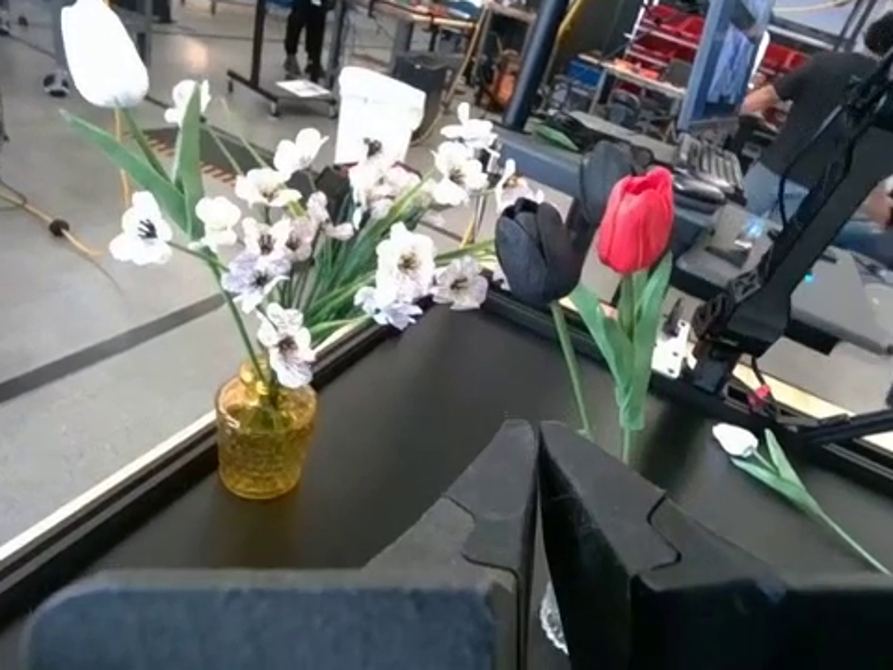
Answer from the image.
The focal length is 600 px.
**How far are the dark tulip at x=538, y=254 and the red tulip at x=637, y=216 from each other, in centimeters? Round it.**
5 cm

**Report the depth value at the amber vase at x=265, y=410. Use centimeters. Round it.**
43 cm

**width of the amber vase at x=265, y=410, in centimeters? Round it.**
7 cm

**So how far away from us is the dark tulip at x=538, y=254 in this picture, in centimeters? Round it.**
26 cm

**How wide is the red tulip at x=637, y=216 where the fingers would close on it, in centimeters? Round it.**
3 cm

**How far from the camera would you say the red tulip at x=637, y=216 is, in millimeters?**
260 mm

